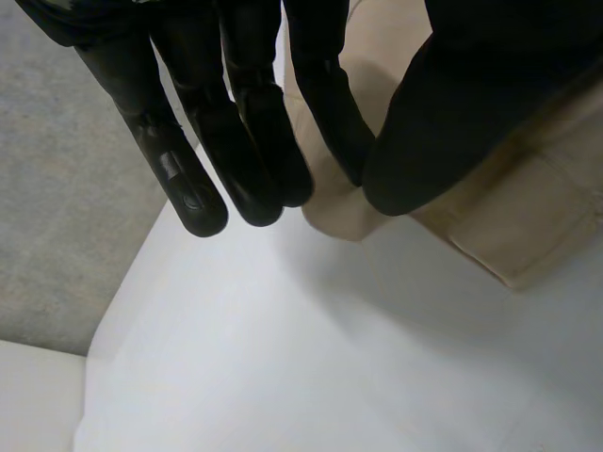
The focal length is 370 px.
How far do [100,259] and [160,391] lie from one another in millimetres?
327

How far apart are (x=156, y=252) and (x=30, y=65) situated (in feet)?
0.905

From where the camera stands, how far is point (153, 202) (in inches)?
22.35

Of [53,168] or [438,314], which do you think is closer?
[438,314]

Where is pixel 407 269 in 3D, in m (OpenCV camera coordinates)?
(0.049, 0.019, 0.172)

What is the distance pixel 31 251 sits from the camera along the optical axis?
1.680 feet

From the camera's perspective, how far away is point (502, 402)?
122 millimetres

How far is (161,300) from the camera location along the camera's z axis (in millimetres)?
396

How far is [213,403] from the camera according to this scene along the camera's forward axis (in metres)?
0.238

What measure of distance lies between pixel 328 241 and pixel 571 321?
0.421 feet

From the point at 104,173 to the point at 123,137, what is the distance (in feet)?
0.192

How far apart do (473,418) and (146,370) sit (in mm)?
312

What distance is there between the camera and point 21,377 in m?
0.469

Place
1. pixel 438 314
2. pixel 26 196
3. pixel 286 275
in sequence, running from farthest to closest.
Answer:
pixel 26 196 > pixel 286 275 > pixel 438 314

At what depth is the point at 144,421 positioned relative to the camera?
30.6 centimetres

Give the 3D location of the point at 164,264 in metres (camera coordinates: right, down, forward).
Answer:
(-0.167, 0.042, 0.447)

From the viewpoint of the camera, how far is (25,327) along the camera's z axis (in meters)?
0.538

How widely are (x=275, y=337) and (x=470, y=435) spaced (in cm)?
12.1

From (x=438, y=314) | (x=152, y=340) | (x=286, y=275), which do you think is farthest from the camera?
(x=152, y=340)

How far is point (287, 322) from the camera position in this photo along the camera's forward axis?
0.714 ft

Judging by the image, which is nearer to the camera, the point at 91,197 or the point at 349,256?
the point at 349,256

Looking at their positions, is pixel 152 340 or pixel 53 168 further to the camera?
pixel 53 168

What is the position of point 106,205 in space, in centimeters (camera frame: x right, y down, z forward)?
(-28.6, -3.4, 53.9)
